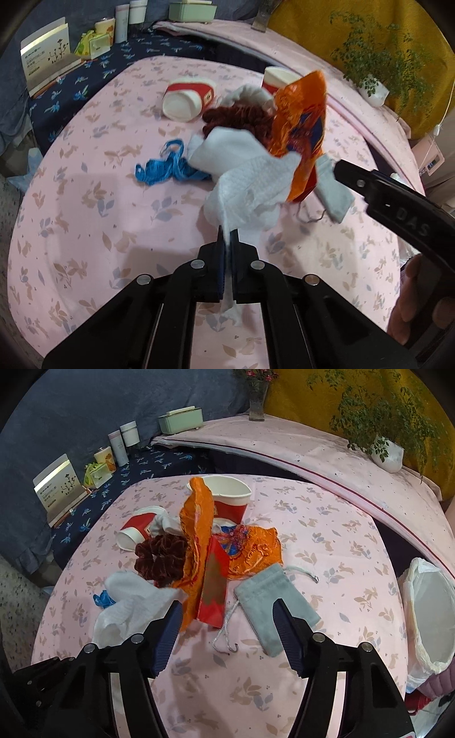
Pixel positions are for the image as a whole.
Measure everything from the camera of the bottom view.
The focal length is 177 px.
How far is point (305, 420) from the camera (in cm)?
75.3
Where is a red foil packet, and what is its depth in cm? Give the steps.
Location: (213, 590)
Edge pixels: (209, 625), (221, 546)
Apparent size = √((221 - 209)² + (625 - 546)²) = 80 px
True size ≈ 8.9 cm
Depth = focal length · true size / apparent size = 177 · 8.9 / 80 = 19.7 cm
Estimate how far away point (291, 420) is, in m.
0.81
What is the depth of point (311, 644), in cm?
7.1
